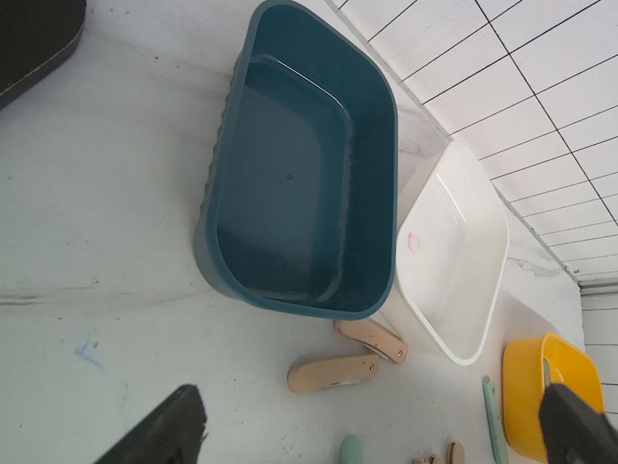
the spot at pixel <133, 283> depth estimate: 0.25 m
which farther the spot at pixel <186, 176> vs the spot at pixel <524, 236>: The spot at pixel <524, 236>
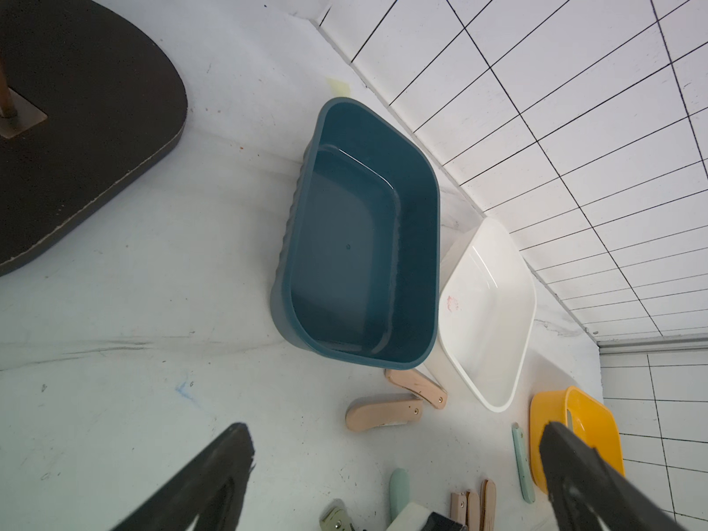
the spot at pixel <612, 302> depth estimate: 0.65 m
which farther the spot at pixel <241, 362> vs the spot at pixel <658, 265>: The spot at pixel <658, 265>
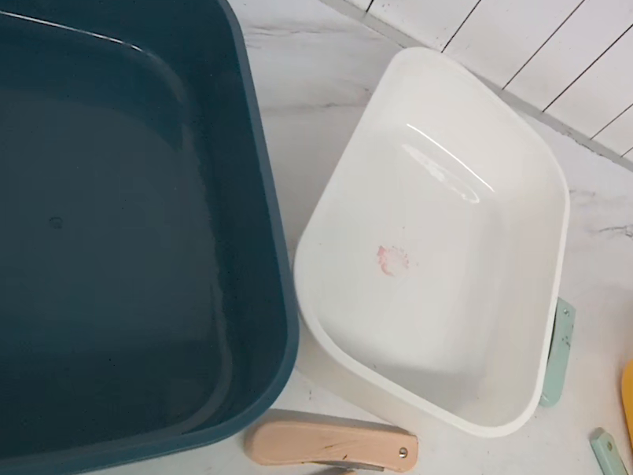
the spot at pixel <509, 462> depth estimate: 0.34 m
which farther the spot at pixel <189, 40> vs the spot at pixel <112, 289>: The spot at pixel <189, 40>
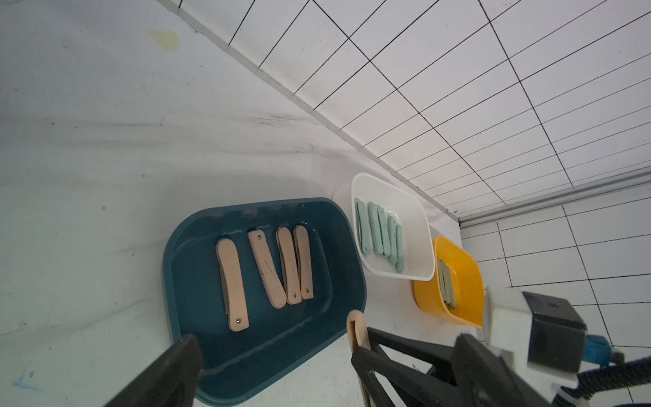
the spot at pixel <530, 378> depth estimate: 0.16 m
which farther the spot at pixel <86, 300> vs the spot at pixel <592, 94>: The spot at pixel <592, 94>
